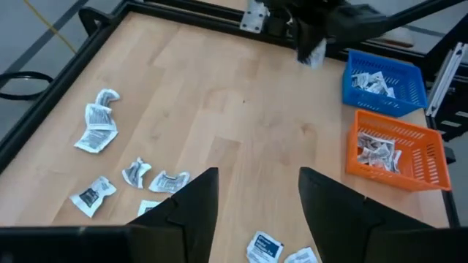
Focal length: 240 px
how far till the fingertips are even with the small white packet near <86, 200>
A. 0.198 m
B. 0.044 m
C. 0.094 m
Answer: A
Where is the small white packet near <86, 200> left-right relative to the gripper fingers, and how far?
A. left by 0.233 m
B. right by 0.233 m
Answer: A
